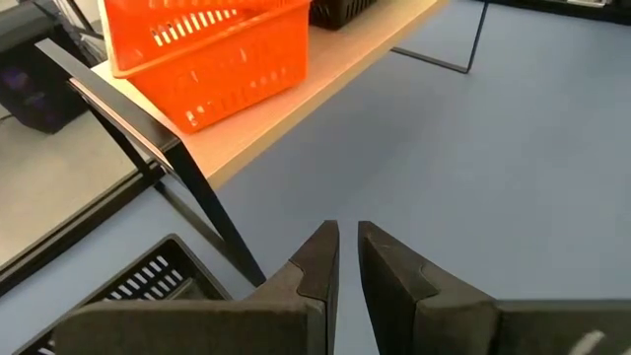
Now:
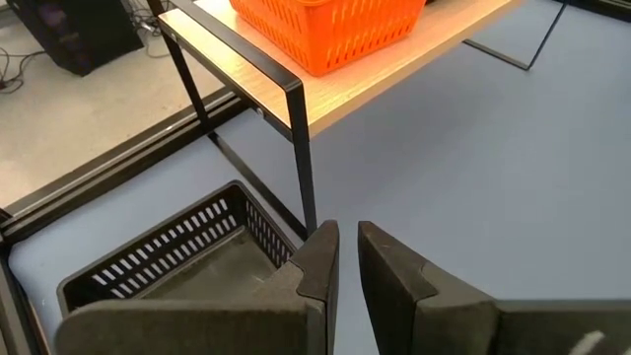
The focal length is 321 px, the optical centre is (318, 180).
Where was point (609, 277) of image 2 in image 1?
[560, 272]
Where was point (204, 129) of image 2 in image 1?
[149, 181]
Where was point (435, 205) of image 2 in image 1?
[383, 224]
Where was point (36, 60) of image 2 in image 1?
[5, 124]
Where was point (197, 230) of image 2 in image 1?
[138, 291]
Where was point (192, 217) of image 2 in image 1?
[130, 279]
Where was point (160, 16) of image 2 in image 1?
[70, 80]
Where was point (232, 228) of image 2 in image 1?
[179, 282]
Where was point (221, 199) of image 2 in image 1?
[158, 256]
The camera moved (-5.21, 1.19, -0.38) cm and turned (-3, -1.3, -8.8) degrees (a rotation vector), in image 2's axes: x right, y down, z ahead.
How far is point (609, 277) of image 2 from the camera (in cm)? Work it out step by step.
Match in image 1: (560, 272)
Lens distortion: small
With the camera's turn undone = (560, 272) rotated by (3, 1.3, 8.8) degrees = (552, 292)
Parallax in x = 552 − 609 = -57 px
Pixels from centre = 552 − 318 = 234 px
Depth = (focal length × move right − pixels from centre × move ahead) / parallax = (321 × (-5.21) − 234 × (-0.38)) / (-57) = (-1672.41 − (-88.92)) / (-57) = -1583.49 / (-57) = 27.8 cm
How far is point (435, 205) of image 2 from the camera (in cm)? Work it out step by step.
Match in image 1: (383, 224)
Lens distortion: small
With the camera's turn undone = (383, 224) rotated by (3, 1.3, 8.8) degrees = (384, 217)
Parallax in x = 384 − 435 = -51 px
Pixels from centre = 384 − 318 = 66 px
Depth = (focal length × move right − pixels from centre × move ahead) / parallax = (321 × (-5.21) − 66 × (-0.38)) / (-51) = (-1672.41 − (-25.08)) / (-51) = -1647.33 / (-51) = 32.3 cm
